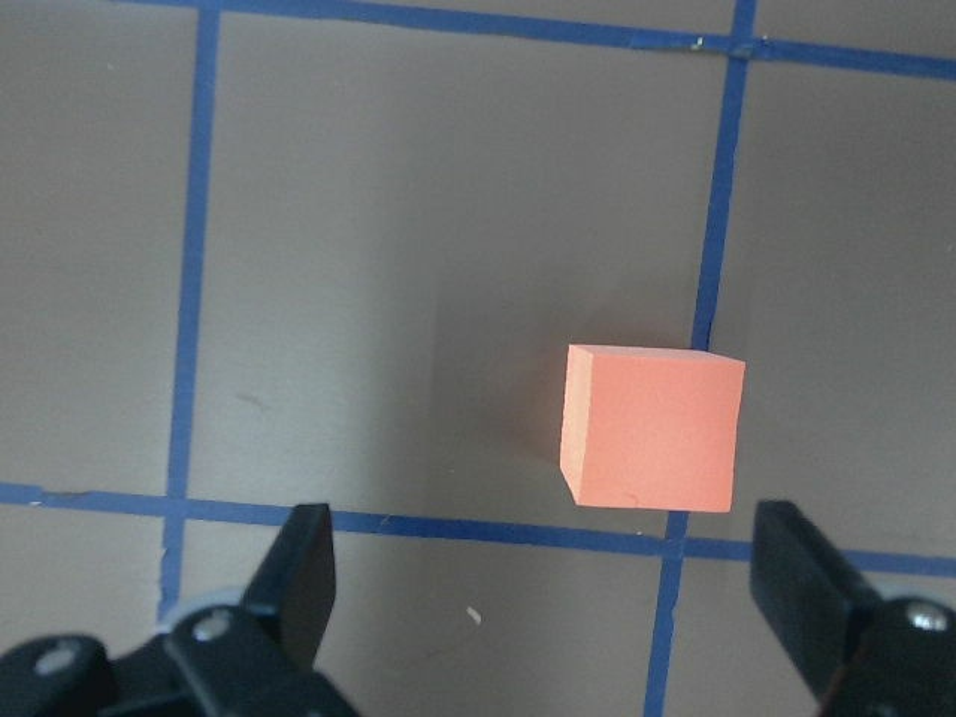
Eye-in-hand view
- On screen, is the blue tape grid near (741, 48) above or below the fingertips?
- above
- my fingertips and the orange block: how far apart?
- approx. 129 mm
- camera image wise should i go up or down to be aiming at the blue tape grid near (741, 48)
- up
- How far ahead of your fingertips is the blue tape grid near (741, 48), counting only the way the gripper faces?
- approx. 198 mm
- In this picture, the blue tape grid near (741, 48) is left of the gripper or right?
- right
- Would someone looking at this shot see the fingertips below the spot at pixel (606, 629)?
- no
